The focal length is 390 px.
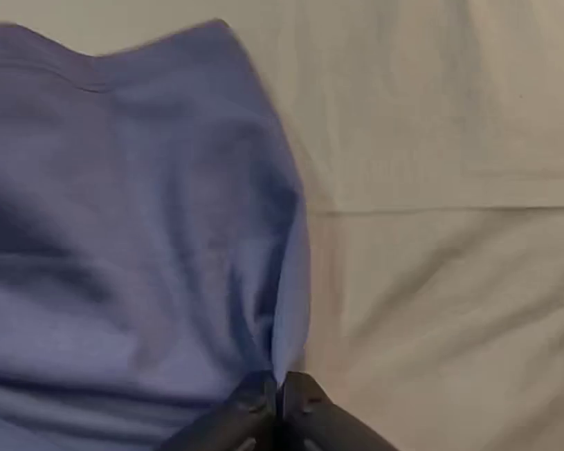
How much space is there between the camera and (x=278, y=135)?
0.448ft

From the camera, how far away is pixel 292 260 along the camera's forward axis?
11.9cm

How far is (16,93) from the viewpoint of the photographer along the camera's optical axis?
0.449ft

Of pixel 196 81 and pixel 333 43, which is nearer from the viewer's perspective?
pixel 196 81

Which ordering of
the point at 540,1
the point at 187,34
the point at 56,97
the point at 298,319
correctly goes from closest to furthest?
the point at 298,319, the point at 56,97, the point at 187,34, the point at 540,1

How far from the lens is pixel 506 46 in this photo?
6.87 inches

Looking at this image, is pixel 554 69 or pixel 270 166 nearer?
pixel 270 166

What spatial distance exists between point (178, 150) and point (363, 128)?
7.2 cm

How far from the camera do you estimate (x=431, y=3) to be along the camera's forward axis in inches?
7.16

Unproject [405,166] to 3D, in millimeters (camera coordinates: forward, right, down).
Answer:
(146, 48, -23)

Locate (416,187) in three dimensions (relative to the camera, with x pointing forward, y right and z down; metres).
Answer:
(0.143, 0.051, -0.014)

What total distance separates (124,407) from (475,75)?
0.200 m

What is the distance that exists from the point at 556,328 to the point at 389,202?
0.276 feet

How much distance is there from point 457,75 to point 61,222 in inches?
6.99

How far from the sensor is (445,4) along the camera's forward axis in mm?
183

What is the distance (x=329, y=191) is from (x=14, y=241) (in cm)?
11.7

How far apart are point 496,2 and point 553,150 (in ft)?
0.347

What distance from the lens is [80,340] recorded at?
0.112m

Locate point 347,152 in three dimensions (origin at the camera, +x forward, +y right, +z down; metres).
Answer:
(0.147, 0.025, -0.028)

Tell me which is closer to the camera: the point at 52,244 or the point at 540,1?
the point at 52,244

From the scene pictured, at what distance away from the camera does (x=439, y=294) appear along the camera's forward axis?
0.130m

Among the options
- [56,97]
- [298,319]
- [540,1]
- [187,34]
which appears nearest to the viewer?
[298,319]

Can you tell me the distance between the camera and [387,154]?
0.148 metres
